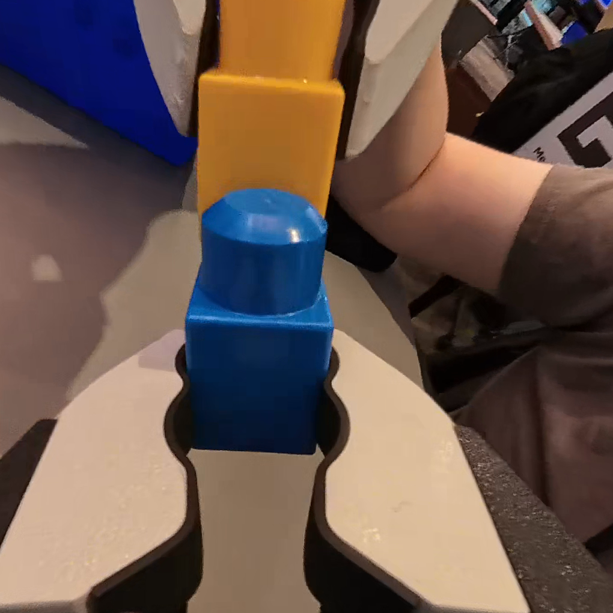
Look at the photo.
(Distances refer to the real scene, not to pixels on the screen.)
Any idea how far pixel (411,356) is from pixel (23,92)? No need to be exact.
The distance is about 13 in.
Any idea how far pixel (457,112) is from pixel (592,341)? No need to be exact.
The distance is about 121 in.
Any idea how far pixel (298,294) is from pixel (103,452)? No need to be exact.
The distance is about 2 in.
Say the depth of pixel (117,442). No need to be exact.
About 3 in from the camera.
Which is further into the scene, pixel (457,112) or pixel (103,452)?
Pixel (457,112) is the more distant one.
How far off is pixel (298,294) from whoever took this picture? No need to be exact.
I'd say 4 in.
